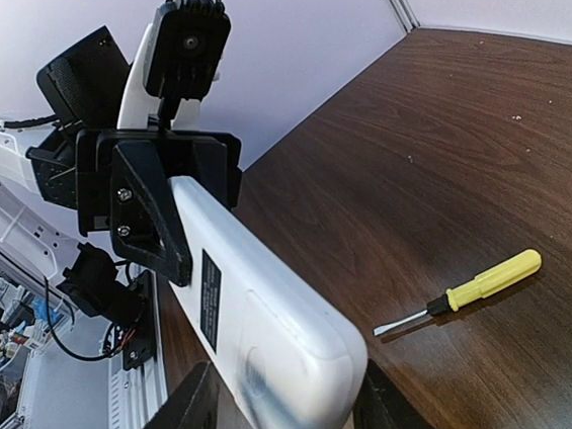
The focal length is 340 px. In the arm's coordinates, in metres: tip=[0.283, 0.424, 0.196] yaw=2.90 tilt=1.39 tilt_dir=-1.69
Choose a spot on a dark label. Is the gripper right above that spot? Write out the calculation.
Dark label: pixel (210, 297)
Going straight down, the gripper lands at: (284, 378)
Error right in the image ≈ -0.019 m
Error up in the image ≈ 0.027 m
Image right, in the arm's axes = (cos(yaw), sin(yaw)) = (cos(2.90), sin(2.90)) = (-0.971, 0.239)
Image up, in the arm's axes = (-sin(yaw), cos(yaw)) = (-0.239, -0.971)
Move = error right × image right + error up × image up = -0.019 × (-0.971, 0.239) + 0.027 × (-0.239, -0.971) = (0.012, -0.031) m
Target = tip + move = (0.283, 0.424) + (0.012, -0.031) = (0.295, 0.393) m
Length of the move = √(0.012² + (-0.031)²) = 0.033 m
Lined up (within 0.02 m)? 0.033 ≥ 0.02, so no
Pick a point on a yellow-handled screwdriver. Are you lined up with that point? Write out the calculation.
Yellow-handled screwdriver: pixel (524, 264)
Going straight down, the gripper lands at: (284, 378)
Error right in the image ≈ 0.110 m
Error up in the image ≈ 0.096 m
Image right, in the arm's axes = (cos(yaw), sin(yaw)) = (cos(2.90), sin(2.90)) = (-0.971, 0.239)
Image up, in the arm's axes = (-sin(yaw), cos(yaw)) = (-0.239, -0.971)
Move = error right × image right + error up × image up = 0.110 × (-0.971, 0.239) + 0.096 × (-0.239, -0.971) = (-0.130, -0.067) m
Target = tip + move = (0.283, 0.424) + (-0.130, -0.067) = (0.153, 0.357) m
Length of the move = √((-0.130)² + (-0.067)²) = 0.146 m
Lined up (within 0.02 m)? 0.146 ≥ 0.02, so no
